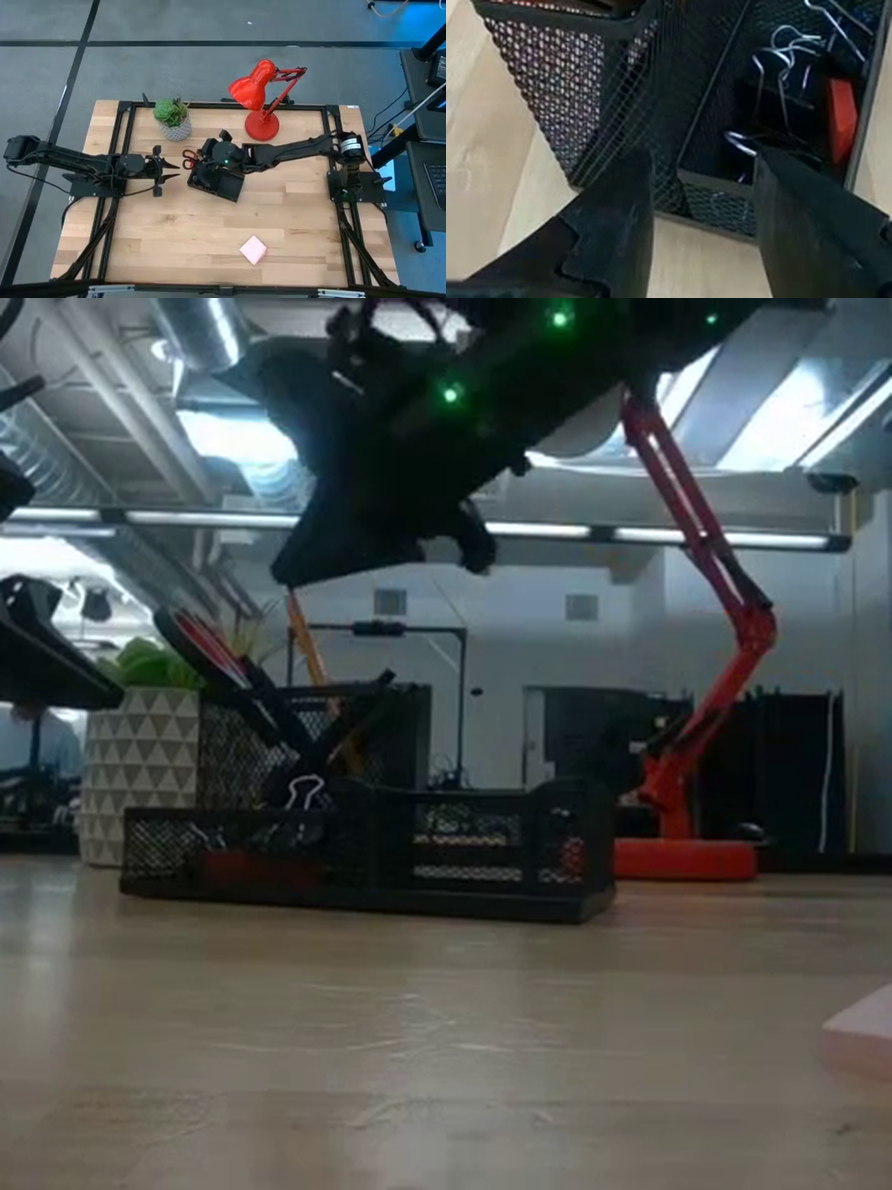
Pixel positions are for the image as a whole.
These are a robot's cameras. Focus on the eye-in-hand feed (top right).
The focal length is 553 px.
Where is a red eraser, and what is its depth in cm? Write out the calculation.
Position in the image: (841, 119)
Endpoints: (842, 78), (842, 162)
Size in the image = 162 - 78 = 84 px
True size ~ 3.2 cm
Depth = focal length * true size / size in the image = 553 * 3.2 / 84 = 21.1 cm
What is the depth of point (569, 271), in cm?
6.0
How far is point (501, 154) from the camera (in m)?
0.243
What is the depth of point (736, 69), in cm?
21.4
